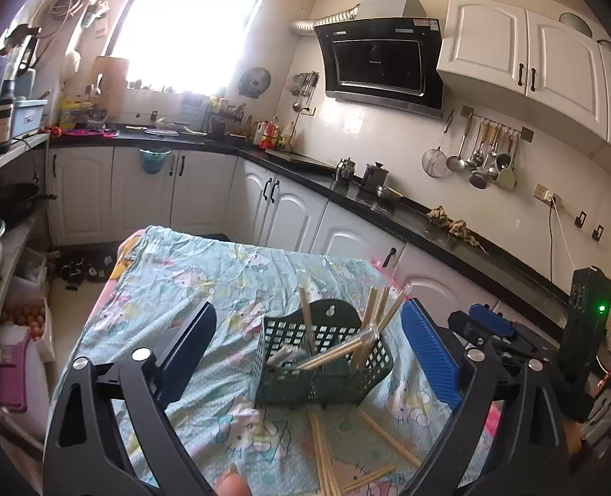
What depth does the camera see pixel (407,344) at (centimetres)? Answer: 49.3 centimetres
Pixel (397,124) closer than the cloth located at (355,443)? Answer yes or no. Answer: no
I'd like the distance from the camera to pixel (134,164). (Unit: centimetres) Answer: 105.9 centimetres
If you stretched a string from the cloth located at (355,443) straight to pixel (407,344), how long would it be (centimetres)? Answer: 28.6 centimetres
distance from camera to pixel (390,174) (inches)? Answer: 54.1 inches
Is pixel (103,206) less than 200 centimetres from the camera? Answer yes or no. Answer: yes
